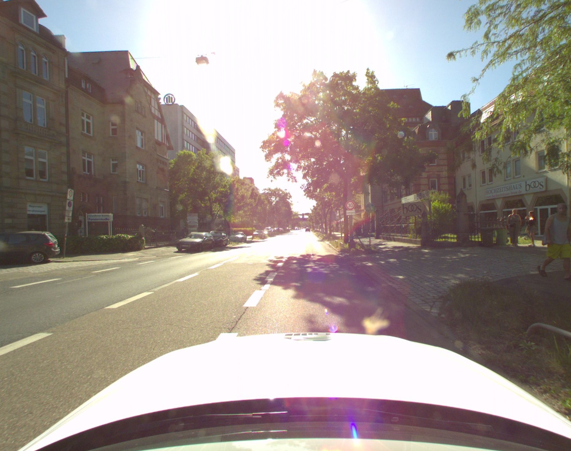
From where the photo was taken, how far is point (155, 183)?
33.3 m

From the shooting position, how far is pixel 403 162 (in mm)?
15377

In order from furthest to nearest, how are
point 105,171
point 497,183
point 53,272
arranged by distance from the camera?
point 105,171, point 497,183, point 53,272

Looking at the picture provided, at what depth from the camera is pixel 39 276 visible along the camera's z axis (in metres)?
12.3

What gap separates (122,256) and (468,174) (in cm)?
3345

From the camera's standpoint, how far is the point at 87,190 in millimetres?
25632

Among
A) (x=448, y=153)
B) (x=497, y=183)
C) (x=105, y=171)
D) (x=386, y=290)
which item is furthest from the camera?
(x=105, y=171)

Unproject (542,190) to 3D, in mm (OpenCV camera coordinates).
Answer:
(19364, -2586, 20076)

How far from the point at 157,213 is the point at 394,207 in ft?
104

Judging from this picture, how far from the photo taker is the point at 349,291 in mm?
6693

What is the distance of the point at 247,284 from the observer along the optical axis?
806 cm

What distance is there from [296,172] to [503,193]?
18658mm

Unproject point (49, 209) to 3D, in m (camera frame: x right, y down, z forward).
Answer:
(-17.54, -1.16, 22.44)

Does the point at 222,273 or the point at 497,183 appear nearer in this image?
the point at 222,273

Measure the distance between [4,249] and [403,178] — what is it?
20658mm

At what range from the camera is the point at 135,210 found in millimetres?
29334

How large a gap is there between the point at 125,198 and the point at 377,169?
77.6ft

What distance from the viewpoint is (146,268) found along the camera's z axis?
13.2m

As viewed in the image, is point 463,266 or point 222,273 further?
point 222,273

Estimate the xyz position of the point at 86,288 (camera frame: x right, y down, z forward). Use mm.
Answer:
(-5998, 1880, 9066)

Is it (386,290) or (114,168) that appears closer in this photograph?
(386,290)

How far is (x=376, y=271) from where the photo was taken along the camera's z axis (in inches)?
366

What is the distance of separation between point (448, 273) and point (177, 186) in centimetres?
4475
